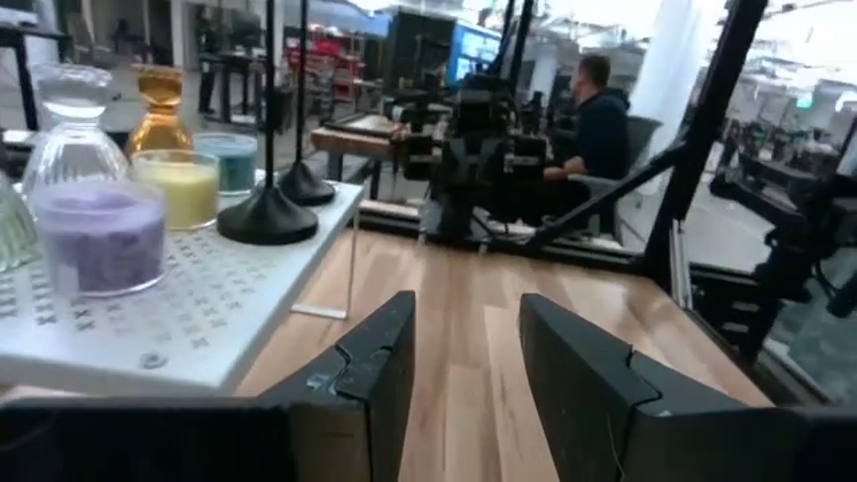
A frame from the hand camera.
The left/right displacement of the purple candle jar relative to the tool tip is 17.2 centimetres left.
